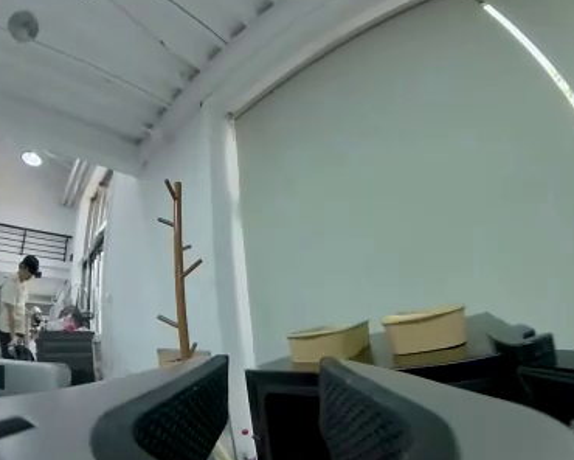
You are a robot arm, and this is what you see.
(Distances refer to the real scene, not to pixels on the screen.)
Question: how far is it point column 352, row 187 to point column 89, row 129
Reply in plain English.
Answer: It's about 2.35 m.

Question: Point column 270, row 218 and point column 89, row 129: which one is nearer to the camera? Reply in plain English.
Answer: The nearer one is point column 270, row 218.

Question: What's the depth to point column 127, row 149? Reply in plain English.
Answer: Maybe 2.01 m.

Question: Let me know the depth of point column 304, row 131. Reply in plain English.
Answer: I'd say 1.24 m.

